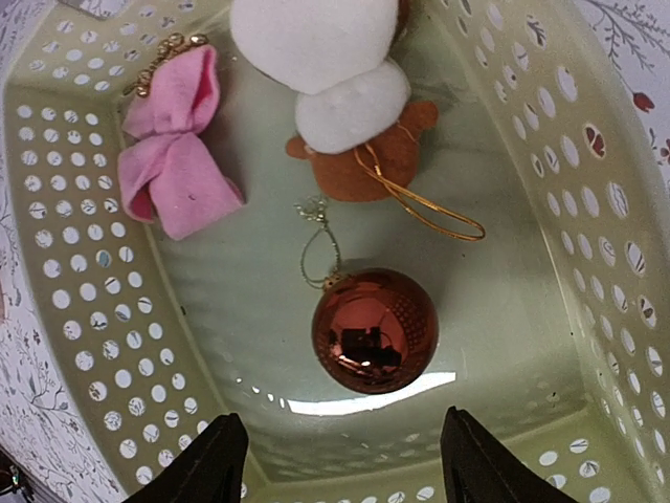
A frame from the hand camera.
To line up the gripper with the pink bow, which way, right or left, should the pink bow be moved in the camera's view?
Right

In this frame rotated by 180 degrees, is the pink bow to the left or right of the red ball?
Right

